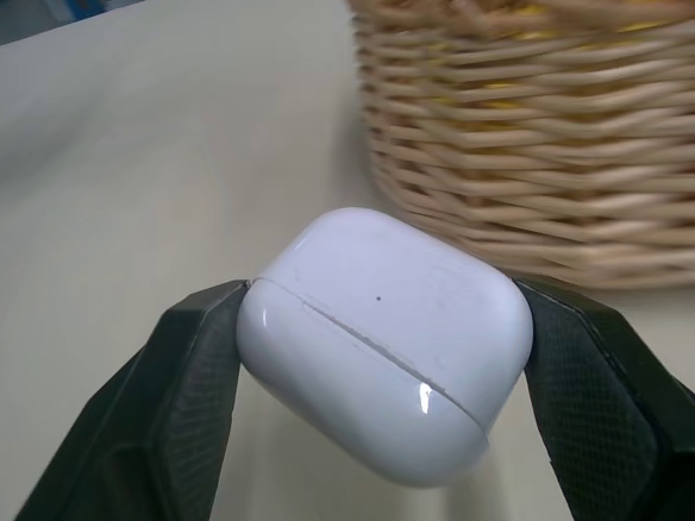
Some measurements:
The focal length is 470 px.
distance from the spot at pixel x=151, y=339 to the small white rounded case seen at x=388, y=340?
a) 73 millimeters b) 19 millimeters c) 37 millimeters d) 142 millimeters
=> c) 37 millimeters
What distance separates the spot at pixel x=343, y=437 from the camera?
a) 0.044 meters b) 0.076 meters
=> b) 0.076 meters
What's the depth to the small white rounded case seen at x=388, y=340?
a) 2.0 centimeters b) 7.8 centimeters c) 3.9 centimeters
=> b) 7.8 centimeters
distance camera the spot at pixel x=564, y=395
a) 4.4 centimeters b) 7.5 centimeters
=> b) 7.5 centimeters
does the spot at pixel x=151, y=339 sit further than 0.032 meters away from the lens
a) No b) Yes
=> b) Yes
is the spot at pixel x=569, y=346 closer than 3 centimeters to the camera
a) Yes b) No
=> b) No
